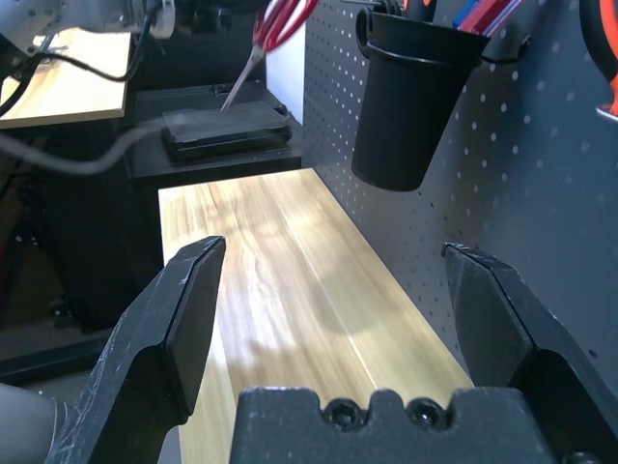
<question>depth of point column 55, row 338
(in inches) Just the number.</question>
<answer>44.5</answer>
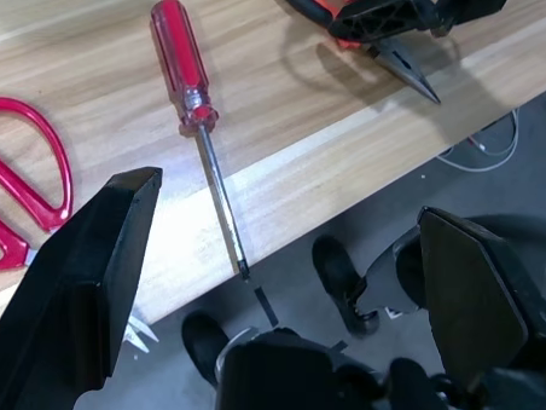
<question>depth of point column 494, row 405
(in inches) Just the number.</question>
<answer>2.6</answer>
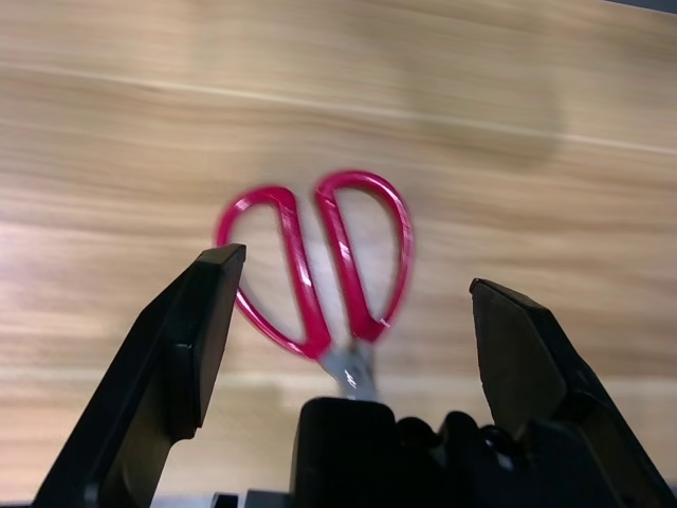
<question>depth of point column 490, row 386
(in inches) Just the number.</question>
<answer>4.2</answer>
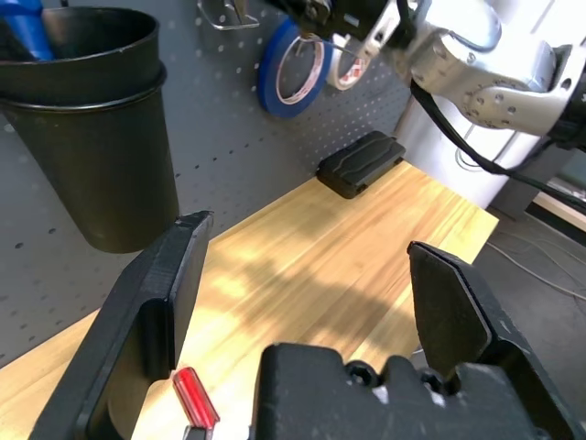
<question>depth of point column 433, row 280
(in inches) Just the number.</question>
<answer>4.3</answer>
